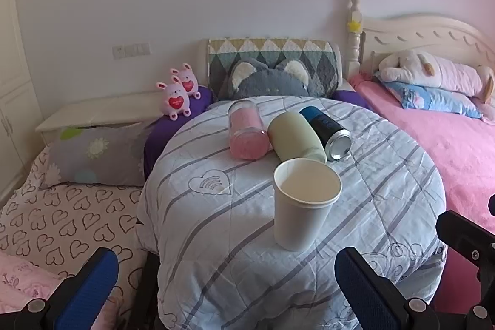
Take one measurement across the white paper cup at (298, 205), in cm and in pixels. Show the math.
Actual size ≈ 5.9 cm
Edges: (274, 205), (332, 205)
Apparent size = 332 - 274 = 58 px
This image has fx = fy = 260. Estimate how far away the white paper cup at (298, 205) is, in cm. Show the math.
Distance = focal length × actual size / apparent size = 260 × 5.9 / 58 = 26.4 cm
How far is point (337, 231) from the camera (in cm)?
31.3
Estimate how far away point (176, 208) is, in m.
0.379
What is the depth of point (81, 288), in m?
0.079
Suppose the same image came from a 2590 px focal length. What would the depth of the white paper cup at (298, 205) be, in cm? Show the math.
Distance = focal length × actual size / apparent size = 2590 × 5.9 / 58 = 263.5 cm
